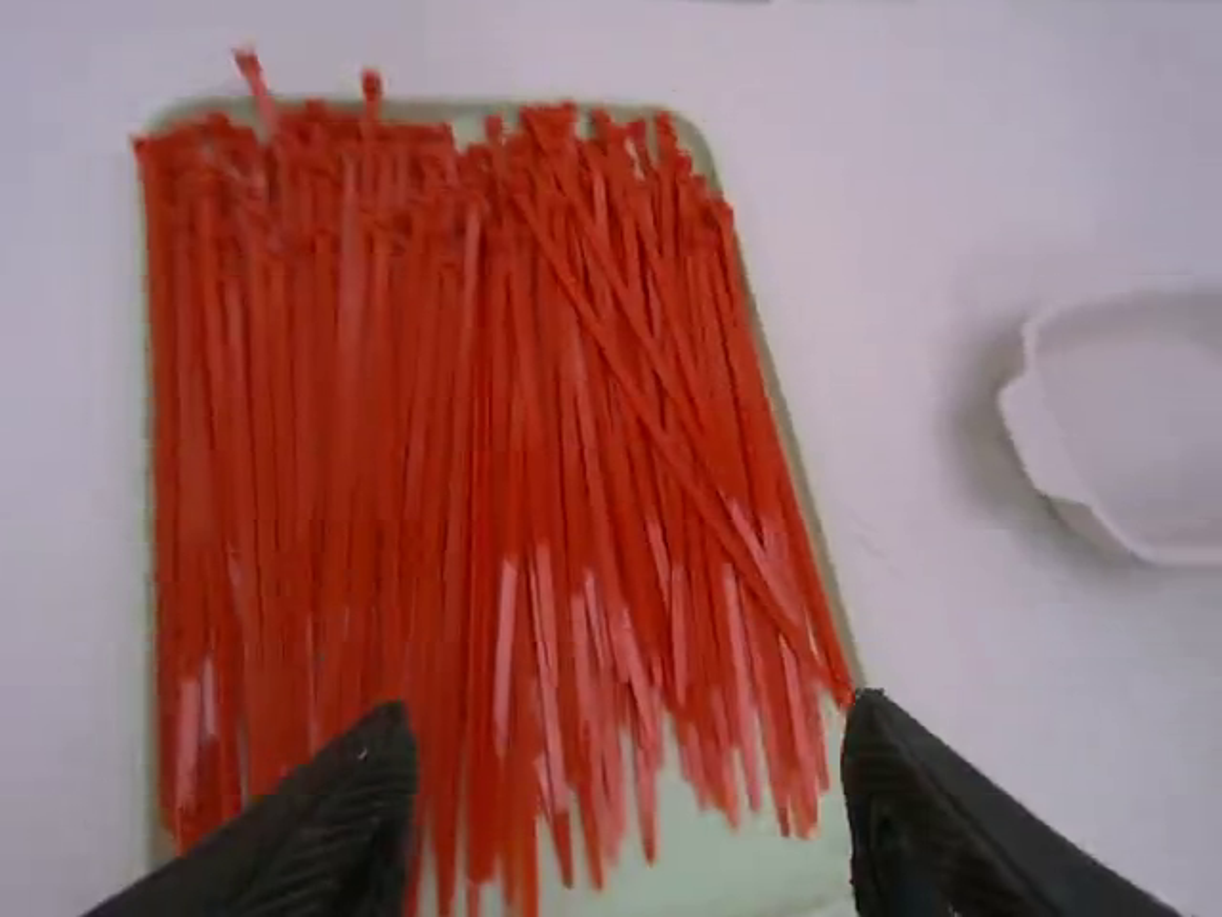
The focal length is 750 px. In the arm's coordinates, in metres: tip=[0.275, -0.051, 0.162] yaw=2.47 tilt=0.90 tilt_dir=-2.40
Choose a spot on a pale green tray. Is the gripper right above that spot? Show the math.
Pale green tray: pixel (783, 883)
Going straight down, the gripper lands at: (522, 782)
Offset right in the image ≈ 0.101 m
Offset up in the image ≈ -0.035 m
Image right, in the arm's axes = (cos(yaw), sin(yaw)) = (cos(2.47), sin(2.47)) = (-0.783, 0.622)
Image up, in the arm's axes = (-sin(yaw), cos(yaw)) = (-0.622, -0.783)
Move = offset right · image right + offset up · image up = 0.101 · (-0.783, 0.622) + (-0.035) · (-0.622, -0.783) = (-0.057, 0.090) m
New position = tip + move = (0.275, -0.051) + (-0.057, 0.090) = (0.218, 0.039) m
Distance to move = √((-0.057)² + 0.090²) = 0.107 m
Lined up (within 0.02 m)? 0.107 ≥ 0.02, so no
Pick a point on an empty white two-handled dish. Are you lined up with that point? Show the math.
Empty white two-handled dish: pixel (1127, 409)
Going straight down, the gripper lands at: (522, 782)
Offset right in the image ≈ 0.316 m
Offset up in the image ≈ 0.187 m
Image right, in the arm's axes = (cos(yaw), sin(yaw)) = (cos(2.47), sin(2.47)) = (-0.783, 0.622)
Image up, in the arm's axes = (-sin(yaw), cos(yaw)) = (-0.622, -0.783)
Move = offset right · image right + offset up · image up = 0.316 · (-0.783, 0.622) + 0.187 · (-0.622, -0.783) = (-0.364, 0.050) m
New position = tip + move = (0.275, -0.051) + (-0.364, 0.050) = (-0.089, -0.001) m
Distance to move = √((-0.364)² + 0.050²) = 0.367 m
Lined up (within 0.02 m)? 0.367 ≥ 0.02, so no
